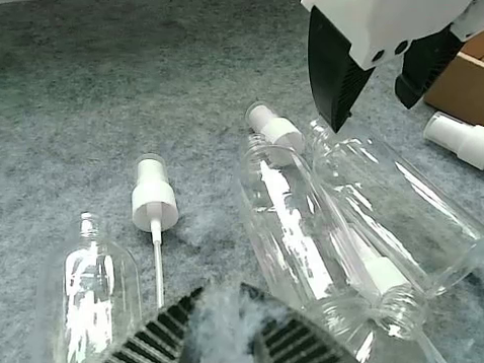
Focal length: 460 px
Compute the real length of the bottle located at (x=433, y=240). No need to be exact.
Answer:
11 centimetres
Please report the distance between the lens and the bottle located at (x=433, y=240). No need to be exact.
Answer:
24 centimetres
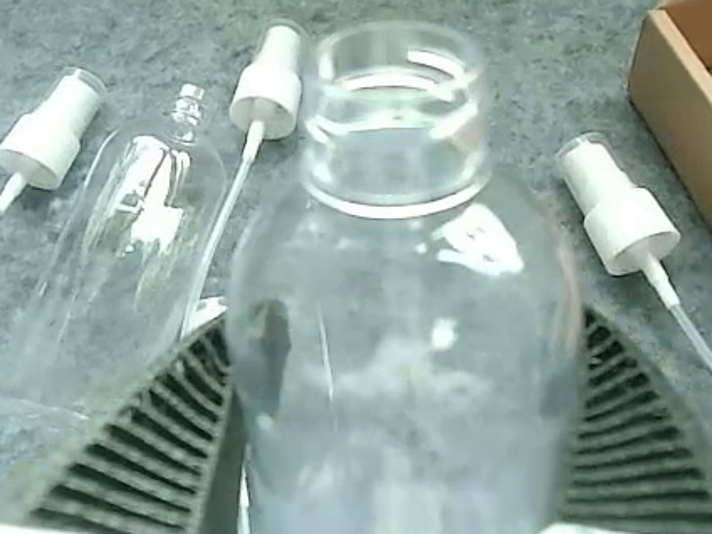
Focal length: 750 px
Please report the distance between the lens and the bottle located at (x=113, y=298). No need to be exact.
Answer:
24 centimetres
